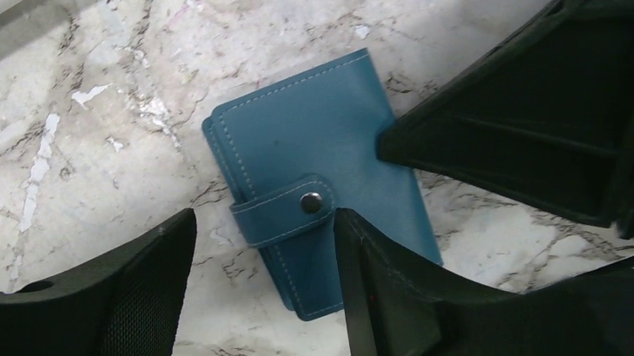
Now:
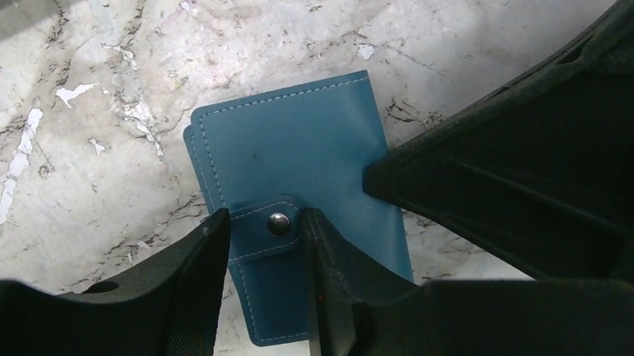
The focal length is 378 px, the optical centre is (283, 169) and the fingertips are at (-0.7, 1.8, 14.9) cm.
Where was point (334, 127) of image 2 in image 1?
[344, 104]
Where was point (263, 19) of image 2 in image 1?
[264, 10]
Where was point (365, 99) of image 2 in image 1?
[368, 75]
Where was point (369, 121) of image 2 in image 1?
[375, 95]
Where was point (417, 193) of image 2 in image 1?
[428, 152]
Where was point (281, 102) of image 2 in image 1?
[294, 88]
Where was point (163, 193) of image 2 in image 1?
[183, 182]
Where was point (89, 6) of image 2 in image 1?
[97, 11]
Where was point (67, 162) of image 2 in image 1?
[87, 162]
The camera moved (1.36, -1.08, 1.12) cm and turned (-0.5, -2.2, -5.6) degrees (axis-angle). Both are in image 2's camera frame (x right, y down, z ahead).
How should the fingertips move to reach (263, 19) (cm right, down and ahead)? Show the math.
Match in image 1: (264, 10)
Lens distortion: small
Corrected for the turn = (264, 10) rotated by (0.5, 2.2, 5.6) degrees = (294, 6)
Disparity in x = 294 - 263 = 31 px
Pixels from centre = 294 - 283 = 11 px
Depth = (focal length × move right - pixels from centre × move ahead) / disparity = (378 × 1.36 - 11 × 1.12) / 31 = (514.08 - 12.32) / 31 = 501.76 / 31 = 16.2 cm
Right of the camera = (x - centre x) × depth / focal length = (263 - 283) × 16.2 / 378 = -0.9 cm
Down from the camera = (y - centre y) × depth / focal length = (19 - 169) × 16.2 / 378 = -6.4 cm
Offset = (right, down, depth) - fingertips = (-0.9, -6.4, 16.2) - (-0.7, 1.8, 14.9) = (-0.2, -8.2, 1.3) cm
Would closing now pinch that exact spot? no
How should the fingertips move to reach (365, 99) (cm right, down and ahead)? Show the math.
Match in image 1: (368, 75)
Lens distortion: small
Corrected for the turn = (368, 75) rotated by (0.5, 2.2, 5.6) degrees = (393, 80)
Disparity in x = 393 - 365 = 28 px
Pixels from centre = 393 - 283 = 110 px
Depth = (focal length × move right - pixels from centre × move ahead) / disparity = (378 × 1.36 - 110 × 1.12) / 28 = (514.08 - 123.2) / 28 = 390.88 / 28 = 14.0 cm
Right of the camera = (x - centre x) × depth / focal length = (365 - 283) × 14.0 / 378 = 3.0 cm
Down from the camera = (y - centre y) × depth / focal length = (99 - 169) × 14.0 / 378 = -2.6 cm
Offset = (right, down, depth) - fingertips = (3.0, -2.6, 14.0) - (-0.7, 1.8, 14.9) = (3.7, -4.4, -0.9) cm
Would closing now pinch that exact spot? no
